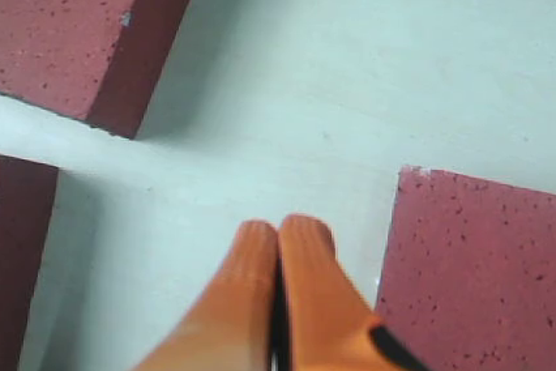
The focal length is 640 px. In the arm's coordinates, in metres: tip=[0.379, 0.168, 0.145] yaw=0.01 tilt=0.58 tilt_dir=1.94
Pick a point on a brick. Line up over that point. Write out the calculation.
Brick: pixel (554, 305)
Going straight down, the gripper lands at: (359, 237)
Error right in the image ~ 0.068 m
Error up in the image ~ -0.019 m
Image right, in the arm's axes = (cos(yaw), sin(yaw)) = (cos(0.01), sin(0.01)) = (1.000, 0.010)
Image up, in the arm's axes = (-sin(yaw), cos(yaw)) = (-0.010, 1.000)
Move = error right * image right + error up * image up = 0.068 * (1.000, 0.010) + (-0.019) * (-0.010, 1.000) = (0.068, -0.018) m
New position = tip + move = (0.379, 0.168) + (0.068, -0.018) = (0.447, 0.150) m
Distance to move = sqrt(0.068**2 + (-0.018)**2) = 0.070 m
Lined up before the move (within 0.02 m)? 0.070 >= 0.02, so no
